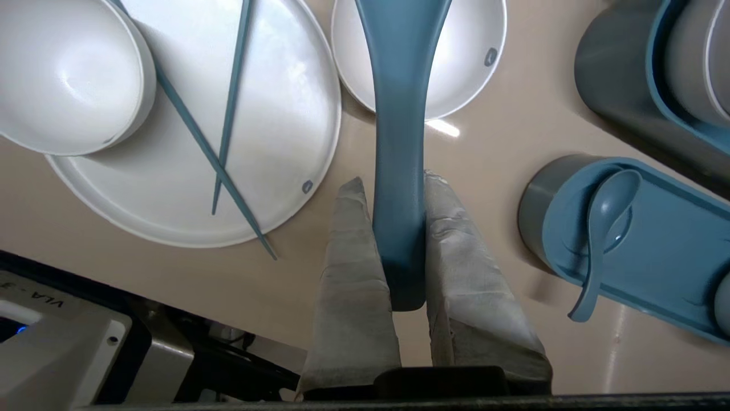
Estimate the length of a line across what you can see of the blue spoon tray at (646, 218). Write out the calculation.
Physical size ≈ 12.6 cm
Edges: (614, 299), (665, 174)
Apparent size = √((665 − 614)² + (299 − 174)²) = 135 px
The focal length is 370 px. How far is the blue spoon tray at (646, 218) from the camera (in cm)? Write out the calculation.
Depth = focal length × physical size / apparent size = 370 × 12.6 / 135 = 34.5 cm
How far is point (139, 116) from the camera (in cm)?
25.4
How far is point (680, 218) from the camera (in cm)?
35.8
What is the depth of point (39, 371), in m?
0.317
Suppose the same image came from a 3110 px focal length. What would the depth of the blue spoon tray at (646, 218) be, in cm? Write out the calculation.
Depth = focal length × physical size / apparent size = 3110 × 12.6 / 135 = 290.3 cm
